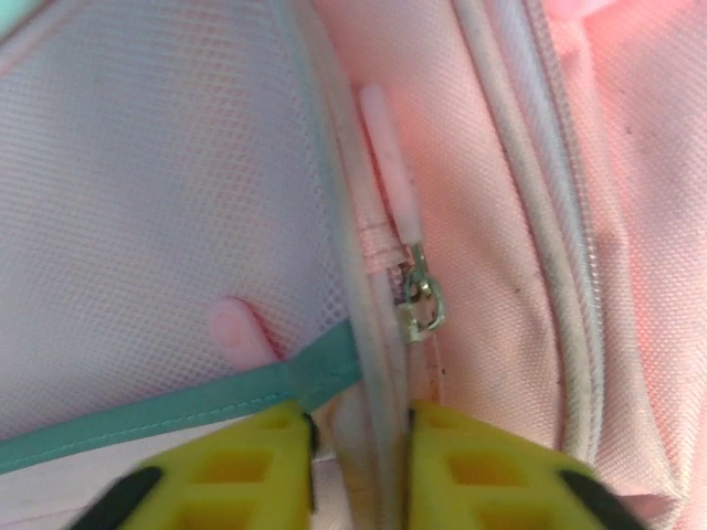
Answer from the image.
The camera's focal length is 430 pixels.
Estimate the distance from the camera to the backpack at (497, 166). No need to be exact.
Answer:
3 inches
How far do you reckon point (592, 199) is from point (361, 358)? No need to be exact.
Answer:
2 inches
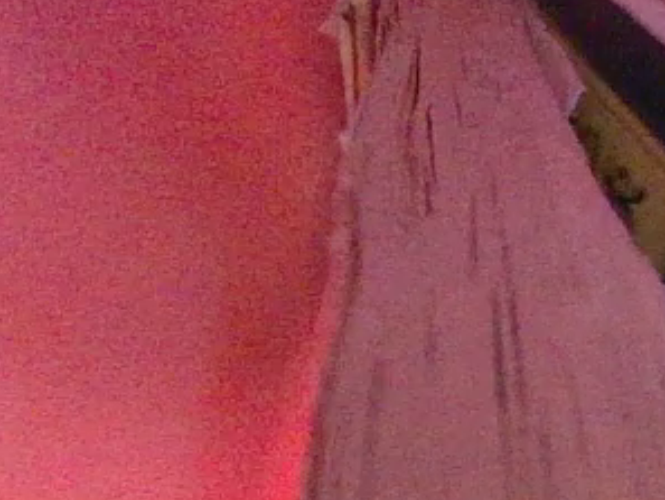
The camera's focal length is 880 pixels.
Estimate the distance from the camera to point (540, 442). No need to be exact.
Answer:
2 inches
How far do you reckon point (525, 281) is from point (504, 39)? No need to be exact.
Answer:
2 inches
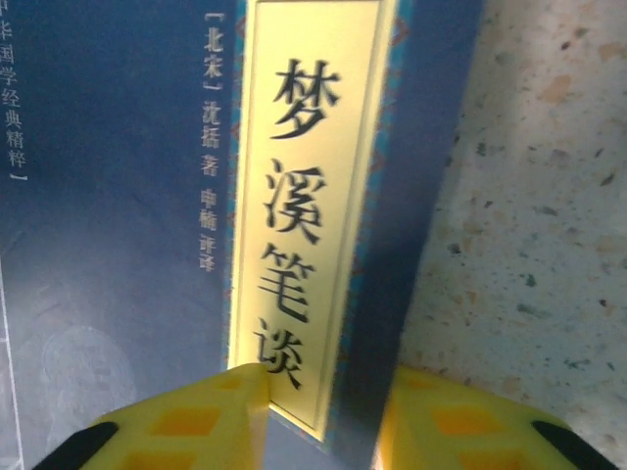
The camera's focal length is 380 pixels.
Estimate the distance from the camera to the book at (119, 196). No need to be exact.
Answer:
4 inches
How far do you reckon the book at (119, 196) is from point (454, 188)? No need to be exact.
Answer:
3 inches
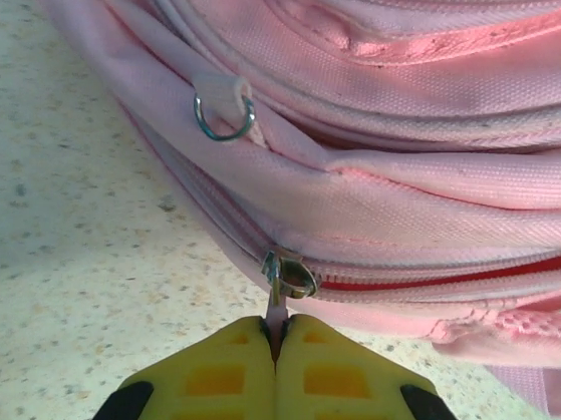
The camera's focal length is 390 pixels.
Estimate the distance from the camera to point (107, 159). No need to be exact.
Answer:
7 inches
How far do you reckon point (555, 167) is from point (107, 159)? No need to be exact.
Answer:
7 inches
